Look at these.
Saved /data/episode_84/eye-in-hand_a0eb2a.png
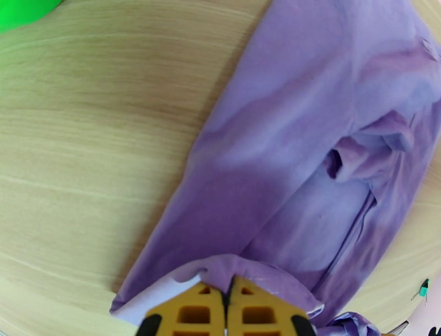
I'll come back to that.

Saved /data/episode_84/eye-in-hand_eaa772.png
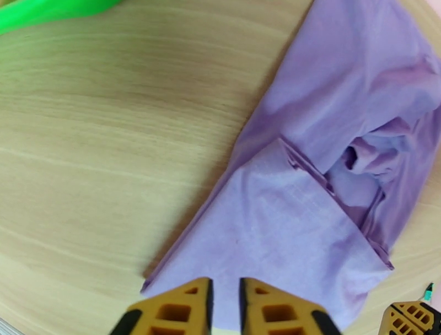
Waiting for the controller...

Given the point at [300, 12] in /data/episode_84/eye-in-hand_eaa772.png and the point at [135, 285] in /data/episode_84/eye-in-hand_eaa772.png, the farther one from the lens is the point at [135, 285] in /data/episode_84/eye-in-hand_eaa772.png.
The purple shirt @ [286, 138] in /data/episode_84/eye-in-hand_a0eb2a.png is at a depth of 137 millimeters.
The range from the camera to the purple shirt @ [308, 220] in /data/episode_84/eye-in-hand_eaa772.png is 188 millimeters.
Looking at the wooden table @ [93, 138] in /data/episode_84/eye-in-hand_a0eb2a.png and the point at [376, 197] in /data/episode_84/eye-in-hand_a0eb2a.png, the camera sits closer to the wooden table @ [93, 138] in /data/episode_84/eye-in-hand_a0eb2a.png.
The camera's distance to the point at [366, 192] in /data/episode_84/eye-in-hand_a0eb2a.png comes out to 174 millimeters.
